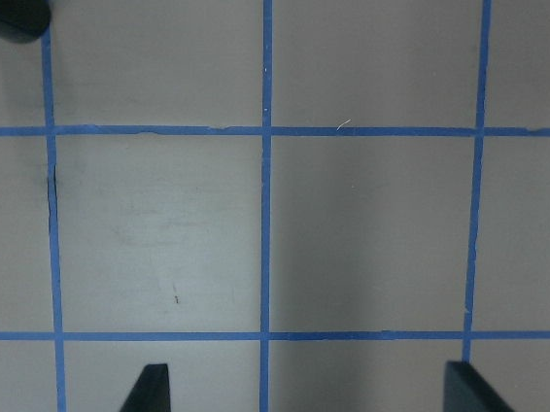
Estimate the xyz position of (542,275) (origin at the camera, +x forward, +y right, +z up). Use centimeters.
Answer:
(53.0, 31.5, -8.2)

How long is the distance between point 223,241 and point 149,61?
216 millimetres

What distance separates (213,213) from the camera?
51.2 centimetres

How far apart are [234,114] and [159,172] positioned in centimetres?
10.7

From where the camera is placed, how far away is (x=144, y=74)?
49.5cm

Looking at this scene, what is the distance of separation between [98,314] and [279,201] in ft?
0.814

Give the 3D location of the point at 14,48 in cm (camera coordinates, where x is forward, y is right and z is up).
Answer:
(48.9, -28.6, 17.3)

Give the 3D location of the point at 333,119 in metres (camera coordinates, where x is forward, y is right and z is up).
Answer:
(0.505, 0.066, 0.098)

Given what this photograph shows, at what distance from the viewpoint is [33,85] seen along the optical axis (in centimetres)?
49.3

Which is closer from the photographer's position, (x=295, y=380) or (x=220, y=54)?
(x=220, y=54)

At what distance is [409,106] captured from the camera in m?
0.506

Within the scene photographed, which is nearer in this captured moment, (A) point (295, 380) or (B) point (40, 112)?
(B) point (40, 112)

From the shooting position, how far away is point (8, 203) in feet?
1.657

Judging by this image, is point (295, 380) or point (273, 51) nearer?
point (273, 51)

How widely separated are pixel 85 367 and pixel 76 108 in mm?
301

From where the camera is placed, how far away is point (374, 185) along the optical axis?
0.514 meters

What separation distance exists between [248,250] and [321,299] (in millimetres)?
103

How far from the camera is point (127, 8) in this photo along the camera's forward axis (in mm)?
487

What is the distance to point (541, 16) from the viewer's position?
19.69 inches

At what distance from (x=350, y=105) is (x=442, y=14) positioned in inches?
5.55

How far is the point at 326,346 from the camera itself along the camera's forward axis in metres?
0.532
